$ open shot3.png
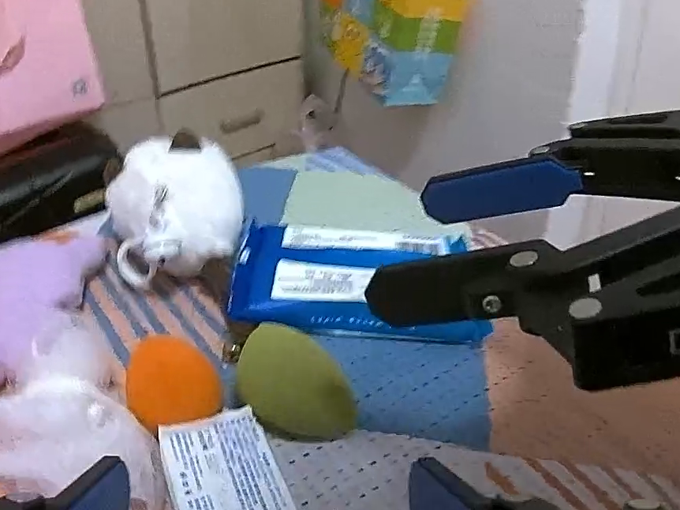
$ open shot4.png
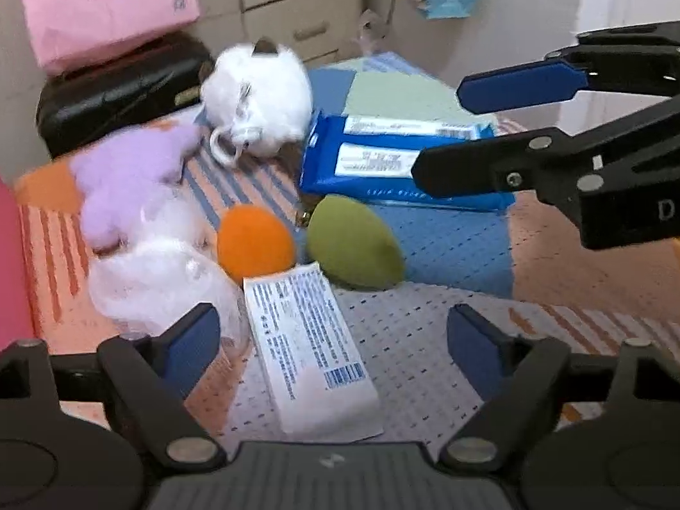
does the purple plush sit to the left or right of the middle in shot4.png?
left
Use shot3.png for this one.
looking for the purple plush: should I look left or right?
left
